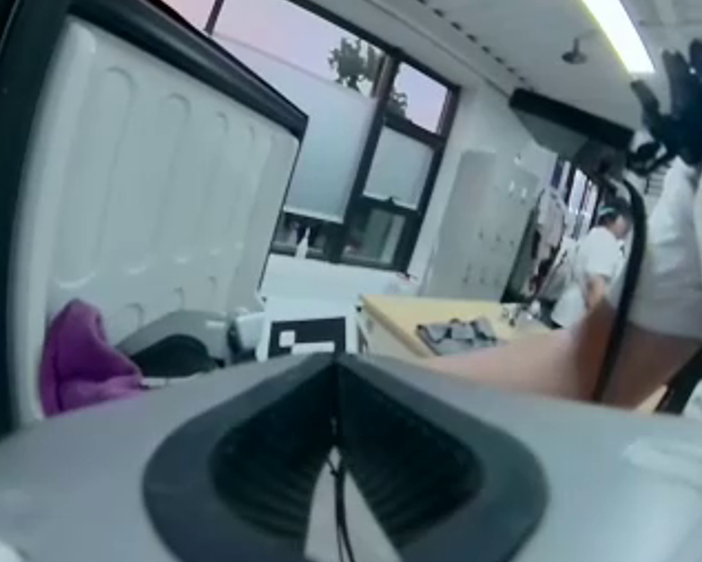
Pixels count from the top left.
Prompt: If I drew a straight line from the spot at column 120, row 67 to the spot at column 326, row 111, how long would it be? [centimetres] Format: JSON
Response: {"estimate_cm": 255}

Prompt: So is the spot at column 537, row 237 further from the camera than 200 cm, would you say? Format: JSON
Response: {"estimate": true}

Prompt: Which is closer to where the photo was taken from, the spot at column 120, row 67 or the spot at column 470, row 43? Format: JSON
Response: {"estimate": "spot at column 120, row 67"}

Prompt: Tell me how far into the scene the spot at column 481, row 255 sits, measured from the camera. [centimetres] Format: JSON
Response: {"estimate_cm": 289}

